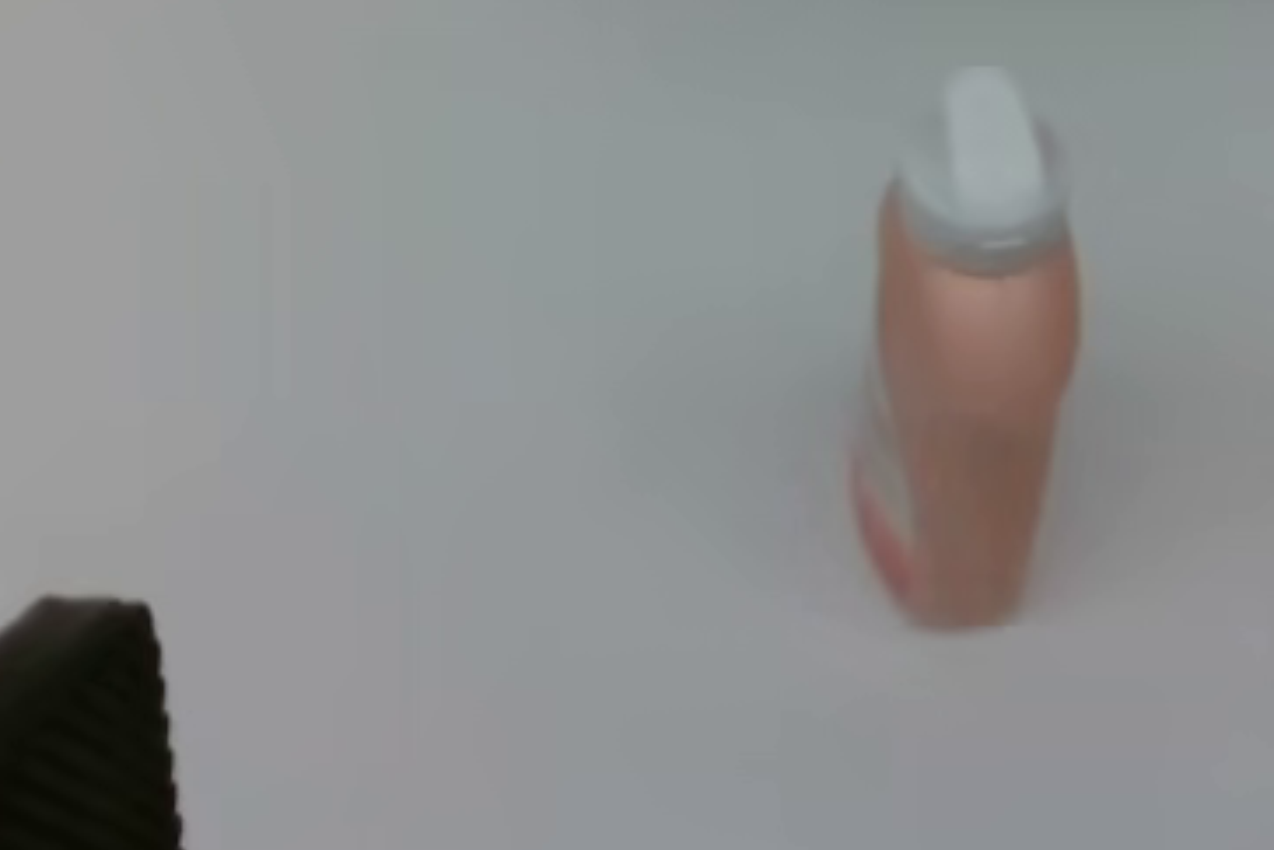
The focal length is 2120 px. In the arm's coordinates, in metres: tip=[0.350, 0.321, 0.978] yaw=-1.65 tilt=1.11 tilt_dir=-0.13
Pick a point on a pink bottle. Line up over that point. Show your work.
Pink bottle: pixel (971, 369)
Spot straight below the gripper: below the image
Offset right in the image ≈ 0.041 m
Offset up in the image ≈ 0.135 m
Image right, in the arm's axes = (cos(yaw), sin(yaw)) = (cos(-1.65), sin(-1.65)) = (-0.079, -0.997)
Image up, in the arm's axes = (-sin(yaw), cos(yaw)) = (0.997, -0.079)
Move = offset right × image right + offset up × image up = 0.041 × (-0.079, -0.997) + 0.135 × (0.997, -0.079) = (0.131, -0.052) m
Target = tip + move = (0.350, 0.321) + (0.131, -0.052) = (0.481, 0.269) m
Length of the move = √(0.131² + (-0.052)²) = 0.141 m
Lined up before moving (within 0.02 m)? 0.141 ≥ 0.02, so no
